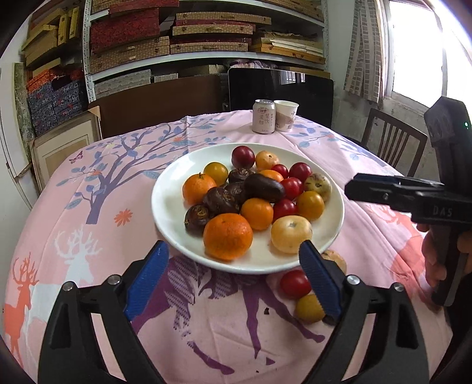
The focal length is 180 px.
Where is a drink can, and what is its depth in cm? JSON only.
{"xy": [263, 117], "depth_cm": 45.2}
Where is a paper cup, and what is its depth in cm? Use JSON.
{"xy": [285, 115], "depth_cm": 46.2}
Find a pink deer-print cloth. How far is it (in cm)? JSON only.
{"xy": [88, 236], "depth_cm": 19.7}
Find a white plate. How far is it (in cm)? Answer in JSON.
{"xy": [168, 204], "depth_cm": 22.7}
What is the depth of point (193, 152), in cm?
30.5
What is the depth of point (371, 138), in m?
1.135
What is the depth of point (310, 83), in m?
1.162
